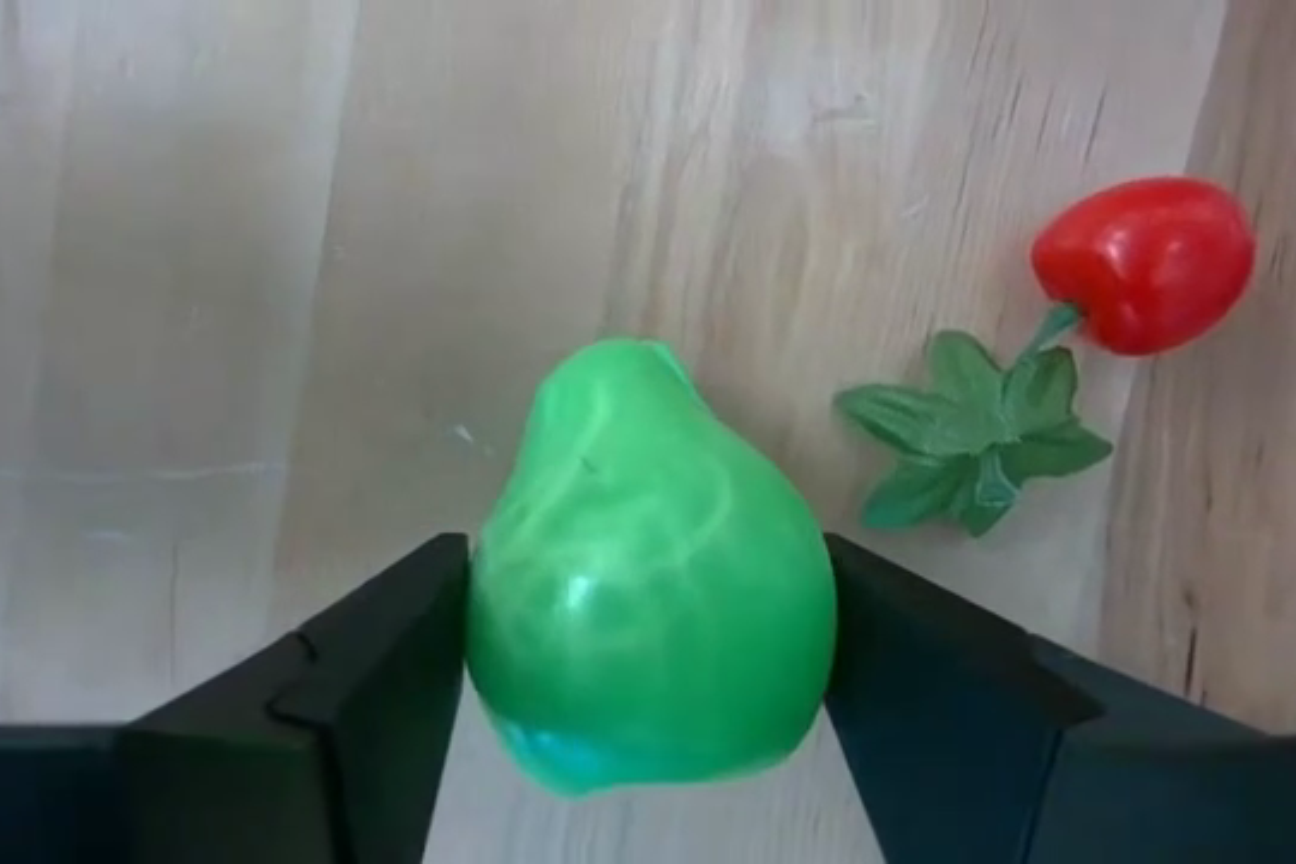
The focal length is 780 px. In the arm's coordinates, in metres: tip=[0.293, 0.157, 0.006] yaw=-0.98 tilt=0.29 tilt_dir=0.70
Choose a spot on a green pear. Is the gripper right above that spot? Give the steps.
Green pear: pixel (646, 596)
Where the gripper would land: (651, 574)
Offset right in the image: about -0.002 m
Offset up in the image: about 0.003 m
Image right, in the arm's axes = (cos(yaw), sin(yaw)) = (cos(-0.98), sin(-0.98)) = (0.557, -0.830)
Image up, in the arm's axes = (-sin(yaw), cos(yaw)) = (0.830, 0.557)
Move = offset right * image right + offset up * image up = -0.002 * (0.557, -0.830) + 0.003 * (0.830, 0.557) = (0.001, 0.003) m
Goal = tip + move = (0.293, 0.157) + (0.001, 0.003) = (0.294, 0.160) m
Length of the move = sqrt(0.001^2 + 0.003^2) = 0.003 m
Lined up (within 0.02 m)? 0.003 < 0.02, so yes
